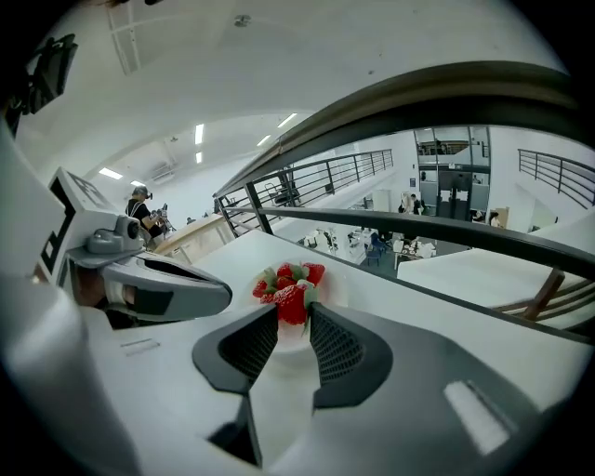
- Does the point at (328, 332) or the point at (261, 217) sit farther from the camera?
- the point at (261, 217)
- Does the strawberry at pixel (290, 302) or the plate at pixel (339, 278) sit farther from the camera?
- the plate
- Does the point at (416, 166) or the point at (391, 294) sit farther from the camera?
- the point at (416, 166)
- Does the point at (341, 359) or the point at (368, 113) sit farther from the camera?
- the point at (368, 113)
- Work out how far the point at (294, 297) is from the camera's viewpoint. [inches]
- 3.9 in
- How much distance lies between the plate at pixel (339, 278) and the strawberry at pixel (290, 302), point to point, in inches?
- 4.0 in
